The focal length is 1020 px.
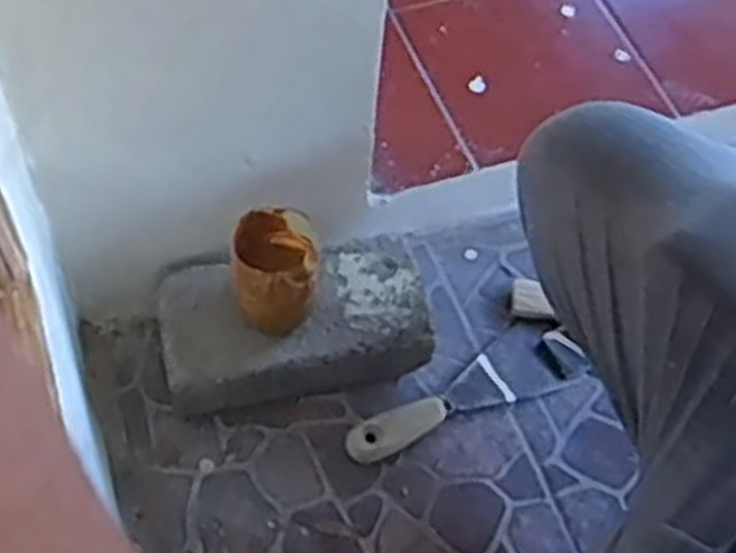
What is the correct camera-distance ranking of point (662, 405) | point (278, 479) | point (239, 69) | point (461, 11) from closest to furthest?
point (662, 405) → point (239, 69) → point (278, 479) → point (461, 11)

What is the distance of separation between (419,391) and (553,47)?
35.4 centimetres

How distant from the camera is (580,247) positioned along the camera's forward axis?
0.66 metres

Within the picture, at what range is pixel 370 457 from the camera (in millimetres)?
767

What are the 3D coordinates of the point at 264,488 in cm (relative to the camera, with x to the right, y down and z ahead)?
(-7.8, 16.0, 76.3)

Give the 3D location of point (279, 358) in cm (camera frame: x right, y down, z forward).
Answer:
(-6.6, 6.1, 75.4)

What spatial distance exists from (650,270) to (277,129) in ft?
0.92

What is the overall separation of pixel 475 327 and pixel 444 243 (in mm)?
89

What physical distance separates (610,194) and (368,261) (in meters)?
0.23

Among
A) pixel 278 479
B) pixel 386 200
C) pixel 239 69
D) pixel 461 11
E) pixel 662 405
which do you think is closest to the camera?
pixel 662 405

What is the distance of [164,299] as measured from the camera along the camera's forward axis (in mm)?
770

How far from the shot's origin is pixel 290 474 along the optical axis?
2.527 ft

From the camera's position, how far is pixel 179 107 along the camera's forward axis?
0.67 meters

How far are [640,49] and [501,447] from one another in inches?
16.11

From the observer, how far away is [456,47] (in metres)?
0.94

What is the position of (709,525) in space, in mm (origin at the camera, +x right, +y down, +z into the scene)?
(171, 125, 518)

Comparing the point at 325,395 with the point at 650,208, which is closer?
the point at 650,208

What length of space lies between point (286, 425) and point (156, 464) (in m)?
0.10

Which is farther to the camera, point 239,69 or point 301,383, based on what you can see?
point 301,383

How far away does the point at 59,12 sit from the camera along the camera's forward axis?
0.57 metres

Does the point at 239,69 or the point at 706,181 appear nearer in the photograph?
the point at 706,181

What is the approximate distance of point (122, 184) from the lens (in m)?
0.70

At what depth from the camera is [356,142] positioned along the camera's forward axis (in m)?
0.76
